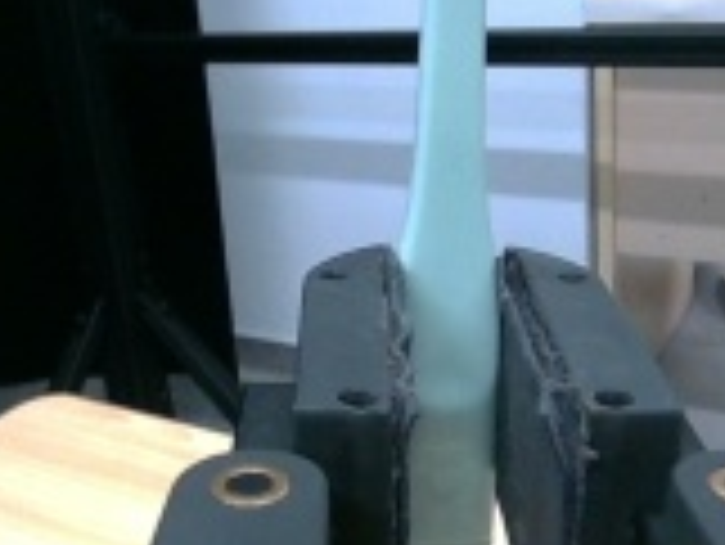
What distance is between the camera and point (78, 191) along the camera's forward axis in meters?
1.583

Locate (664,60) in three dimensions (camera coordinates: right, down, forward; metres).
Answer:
(0.328, -0.230, 1.063)

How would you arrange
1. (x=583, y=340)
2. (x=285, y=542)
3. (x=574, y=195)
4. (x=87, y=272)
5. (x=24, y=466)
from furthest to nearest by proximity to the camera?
(x=87, y=272) > (x=574, y=195) > (x=24, y=466) > (x=583, y=340) > (x=285, y=542)

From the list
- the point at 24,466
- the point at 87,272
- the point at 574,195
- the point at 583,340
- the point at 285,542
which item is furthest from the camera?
the point at 87,272

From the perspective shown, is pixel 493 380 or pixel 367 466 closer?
pixel 367 466

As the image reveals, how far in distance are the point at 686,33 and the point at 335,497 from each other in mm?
1071

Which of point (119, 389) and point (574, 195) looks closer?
point (574, 195)

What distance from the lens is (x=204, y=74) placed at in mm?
1656

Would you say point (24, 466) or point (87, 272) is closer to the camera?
point (24, 466)

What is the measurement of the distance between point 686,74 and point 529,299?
1369 millimetres

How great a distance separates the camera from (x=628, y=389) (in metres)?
0.079

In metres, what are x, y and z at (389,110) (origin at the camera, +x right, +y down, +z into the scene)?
(0.045, -0.266, 1.608)

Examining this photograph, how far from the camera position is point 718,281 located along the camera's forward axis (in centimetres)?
210.0

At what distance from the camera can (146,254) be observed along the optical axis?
1.704 m

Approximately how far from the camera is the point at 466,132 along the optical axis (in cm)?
9.8

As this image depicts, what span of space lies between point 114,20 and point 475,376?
1.523m

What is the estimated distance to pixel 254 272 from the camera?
6.130 ft

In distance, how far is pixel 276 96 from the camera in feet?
5.593

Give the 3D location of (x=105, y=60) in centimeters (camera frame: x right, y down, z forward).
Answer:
(-40.2, -33.2, 153.3)

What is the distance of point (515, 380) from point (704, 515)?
0.091 feet

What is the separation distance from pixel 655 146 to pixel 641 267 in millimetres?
306

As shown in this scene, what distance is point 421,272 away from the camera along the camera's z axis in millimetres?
100

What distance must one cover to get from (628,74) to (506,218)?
0.954 feet
